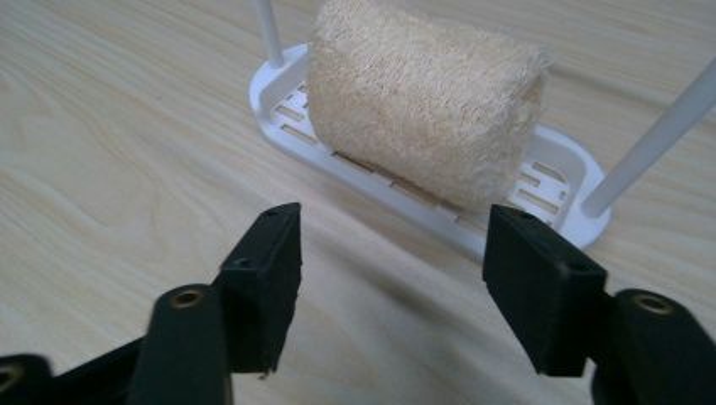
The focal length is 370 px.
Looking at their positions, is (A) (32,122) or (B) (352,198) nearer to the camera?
(B) (352,198)

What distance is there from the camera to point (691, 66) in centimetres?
19.8

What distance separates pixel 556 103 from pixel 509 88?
10.5 centimetres

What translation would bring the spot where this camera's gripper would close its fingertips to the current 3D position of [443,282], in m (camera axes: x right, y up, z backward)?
(0.024, -0.024, -0.026)

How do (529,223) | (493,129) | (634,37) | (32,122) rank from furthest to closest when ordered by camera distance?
(634,37)
(32,122)
(493,129)
(529,223)

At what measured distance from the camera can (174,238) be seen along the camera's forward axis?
15.2 centimetres

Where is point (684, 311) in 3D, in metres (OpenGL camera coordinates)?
(0.055, -0.018, -0.061)

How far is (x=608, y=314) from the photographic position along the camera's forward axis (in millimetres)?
66

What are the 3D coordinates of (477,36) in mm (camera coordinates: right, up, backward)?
(37, 51, -112)

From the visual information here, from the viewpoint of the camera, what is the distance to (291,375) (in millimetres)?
123

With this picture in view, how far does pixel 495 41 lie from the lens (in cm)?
11.0

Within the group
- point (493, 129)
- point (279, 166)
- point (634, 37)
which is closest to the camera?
point (493, 129)

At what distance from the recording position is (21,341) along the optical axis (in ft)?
0.432

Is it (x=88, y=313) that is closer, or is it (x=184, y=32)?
(x=88, y=313)

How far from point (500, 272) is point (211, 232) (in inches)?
4.52

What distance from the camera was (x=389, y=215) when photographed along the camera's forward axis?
155 mm

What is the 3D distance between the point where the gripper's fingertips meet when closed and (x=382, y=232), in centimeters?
3.9

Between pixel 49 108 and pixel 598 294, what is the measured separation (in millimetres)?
255

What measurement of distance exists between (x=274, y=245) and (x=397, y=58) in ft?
0.237

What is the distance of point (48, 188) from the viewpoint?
16.8cm

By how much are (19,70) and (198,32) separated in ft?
0.340

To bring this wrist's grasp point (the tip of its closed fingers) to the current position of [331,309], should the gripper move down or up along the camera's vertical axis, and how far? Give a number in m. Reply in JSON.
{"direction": "down", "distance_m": 0.033}

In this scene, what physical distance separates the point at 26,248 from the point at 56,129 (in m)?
0.070

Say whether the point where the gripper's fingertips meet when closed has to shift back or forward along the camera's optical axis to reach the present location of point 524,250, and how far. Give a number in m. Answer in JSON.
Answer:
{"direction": "back", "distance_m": 0.033}

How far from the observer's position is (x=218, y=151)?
6.93 inches

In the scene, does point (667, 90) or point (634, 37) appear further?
point (634, 37)

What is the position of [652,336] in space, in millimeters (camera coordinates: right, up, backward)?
(45, -21, -56)
